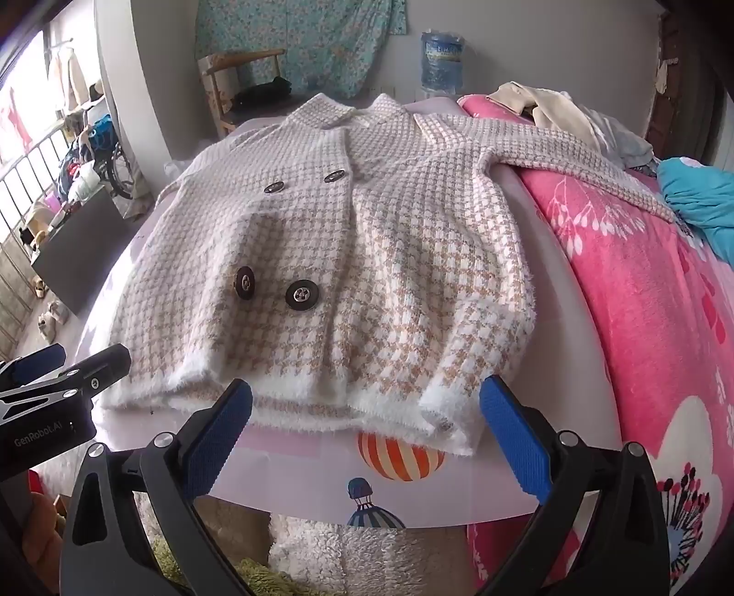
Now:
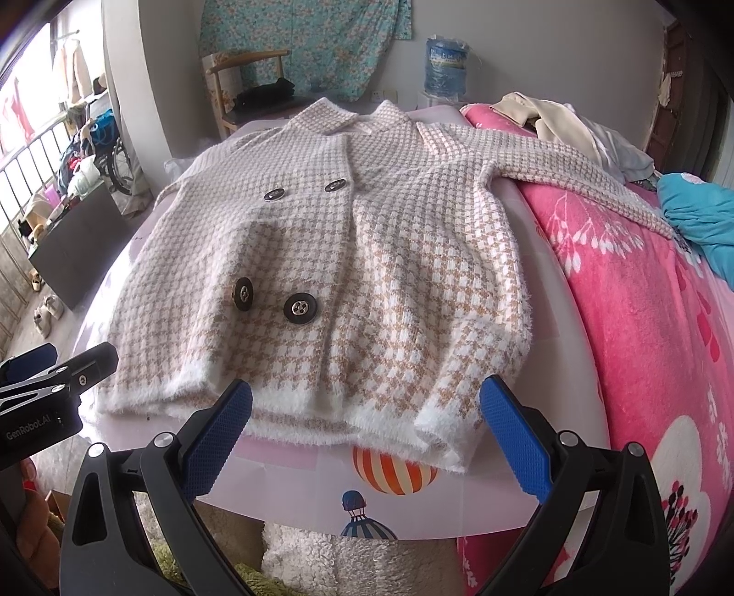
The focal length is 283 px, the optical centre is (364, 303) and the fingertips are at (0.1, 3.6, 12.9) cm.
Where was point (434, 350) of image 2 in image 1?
[437, 331]
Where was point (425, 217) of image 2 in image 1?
[424, 203]
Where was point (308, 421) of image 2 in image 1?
[312, 407]
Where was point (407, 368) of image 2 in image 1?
[411, 350]
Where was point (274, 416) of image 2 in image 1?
[277, 403]
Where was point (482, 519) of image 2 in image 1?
[492, 506]
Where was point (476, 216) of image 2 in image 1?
[475, 201]
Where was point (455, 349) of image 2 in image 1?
[458, 329]
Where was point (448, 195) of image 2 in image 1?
[447, 182]
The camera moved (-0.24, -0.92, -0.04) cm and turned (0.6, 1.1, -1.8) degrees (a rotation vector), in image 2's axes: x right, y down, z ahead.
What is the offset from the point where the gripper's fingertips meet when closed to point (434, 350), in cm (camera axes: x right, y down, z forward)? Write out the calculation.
In image 1: (437, 331)
Lens distortion: small
With the camera's turn undone = (437, 331) rotated by (-0.6, -1.1, 1.8) degrees = (430, 336)
Shift in y = 336 - 350 = -14 px
Pixels from centre = 336 - 303 = 33 px
Depth = (focal length * move down - pixels from centre * move ahead) / shift = (283 * (-0.92) - 33 * (-0.04)) / (-14) = (-260.36 - (-1.32)) / (-14) = -259.04 / (-14) = 18.5 cm
Right of the camera ≈ 4.7 cm
Down from the camera ≈ 3.2 cm
From the fingertips = (right, down, depth) - fingertips = (4.7, 3.2, 18.5) - (0.1, 3.6, 12.9) = (4.6, -0.4, 5.6) cm
Between the fingers? no
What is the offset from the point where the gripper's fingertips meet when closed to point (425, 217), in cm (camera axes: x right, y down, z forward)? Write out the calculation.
In image 1: (424, 203)
Lens distortion: small
With the camera's turn undone = (424, 203) rotated by (-0.6, -1.1, 1.8) degrees = (421, 209)
Shift in y = 209 - 217 = -8 px, too small to triangulate
Estimated depth ≈ 25.1 cm
Right of the camera ≈ 5.7 cm
Down from the camera ≈ -8.1 cm
From the fingertips = (right, down, depth) - fingertips = (5.7, -8.1, 25.1) - (0.1, 3.6, 12.9) = (5.6, -11.7, 12.2) cm
Between the fingers? no
